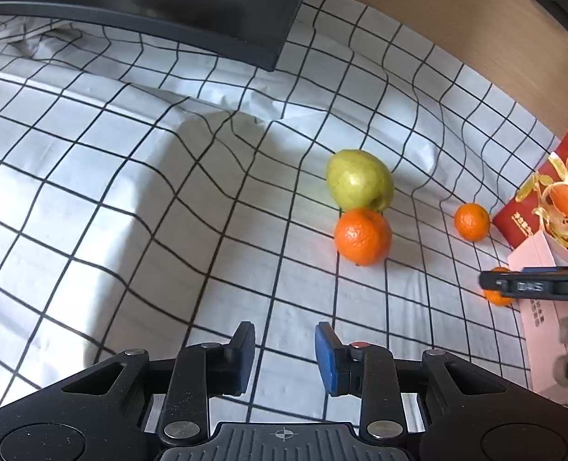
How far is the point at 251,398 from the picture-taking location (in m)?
0.183

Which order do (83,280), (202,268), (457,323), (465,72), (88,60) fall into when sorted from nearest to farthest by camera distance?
(83,280) < (202,268) < (457,323) < (88,60) < (465,72)

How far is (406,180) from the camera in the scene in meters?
0.377

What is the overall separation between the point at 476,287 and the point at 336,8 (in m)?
0.352

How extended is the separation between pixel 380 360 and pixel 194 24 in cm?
28.4

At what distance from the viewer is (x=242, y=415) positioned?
0.174 m

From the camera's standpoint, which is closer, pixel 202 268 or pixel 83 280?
pixel 83 280

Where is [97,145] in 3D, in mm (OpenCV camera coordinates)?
(-131, -61, 213)

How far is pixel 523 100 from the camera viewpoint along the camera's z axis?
14.22 inches

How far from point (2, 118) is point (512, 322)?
1.757 feet

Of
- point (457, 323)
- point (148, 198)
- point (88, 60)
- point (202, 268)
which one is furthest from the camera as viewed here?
point (88, 60)

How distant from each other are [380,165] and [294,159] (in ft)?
0.303

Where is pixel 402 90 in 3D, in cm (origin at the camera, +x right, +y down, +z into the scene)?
(13.5, -16.1, 35.4)

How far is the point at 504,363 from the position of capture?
10.66 inches

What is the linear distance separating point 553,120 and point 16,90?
0.639m

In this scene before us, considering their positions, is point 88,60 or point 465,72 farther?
point 465,72

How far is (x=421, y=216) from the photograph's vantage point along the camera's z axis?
374 millimetres

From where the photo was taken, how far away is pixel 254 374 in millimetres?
194

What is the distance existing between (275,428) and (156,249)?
0.558 ft

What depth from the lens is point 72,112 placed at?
0.724ft

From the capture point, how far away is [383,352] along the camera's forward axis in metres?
0.095

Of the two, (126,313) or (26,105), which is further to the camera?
(26,105)

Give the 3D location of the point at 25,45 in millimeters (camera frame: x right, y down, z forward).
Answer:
(-317, -234, 287)
